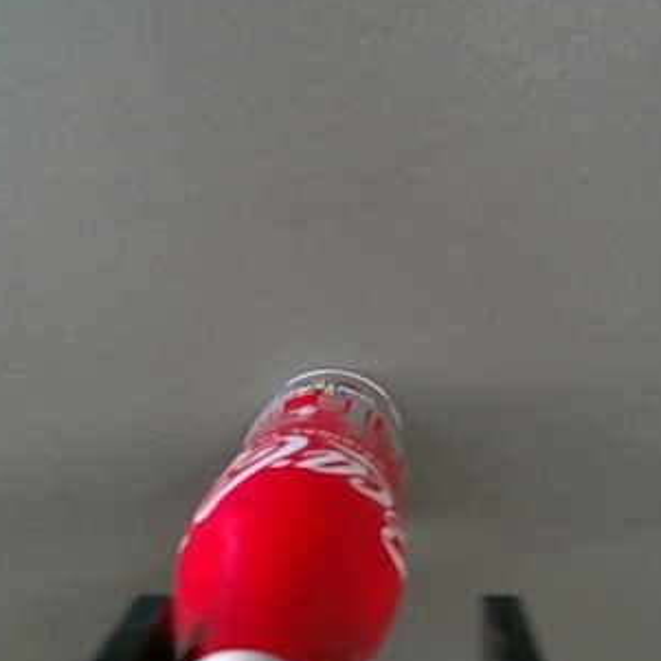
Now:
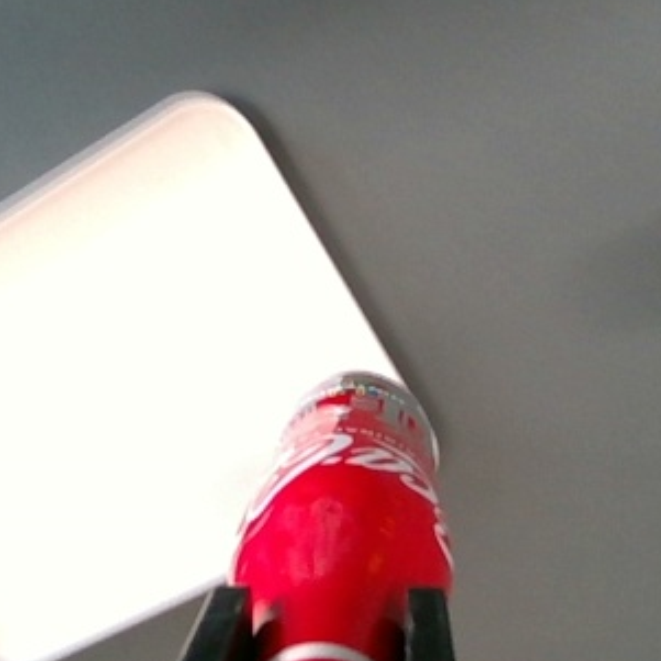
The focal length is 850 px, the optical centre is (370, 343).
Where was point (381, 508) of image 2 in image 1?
moved
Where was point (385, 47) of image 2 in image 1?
out of view
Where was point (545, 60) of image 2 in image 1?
out of view
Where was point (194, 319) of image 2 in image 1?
out of view
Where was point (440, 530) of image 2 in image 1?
moved
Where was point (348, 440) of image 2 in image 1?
moved
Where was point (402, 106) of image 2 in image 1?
out of view
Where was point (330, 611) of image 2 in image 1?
moved
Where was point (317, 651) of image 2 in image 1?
moved
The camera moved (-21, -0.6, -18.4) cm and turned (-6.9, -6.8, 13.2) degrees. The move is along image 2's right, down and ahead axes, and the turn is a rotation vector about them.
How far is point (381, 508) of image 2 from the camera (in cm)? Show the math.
Same point in image 1: it moved, so can't triangulate
Depth by eye: about 16.8 cm
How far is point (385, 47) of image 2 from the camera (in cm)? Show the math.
Same point in image 1: out of view, so can't triangulate
Depth by eye: about 44.5 cm
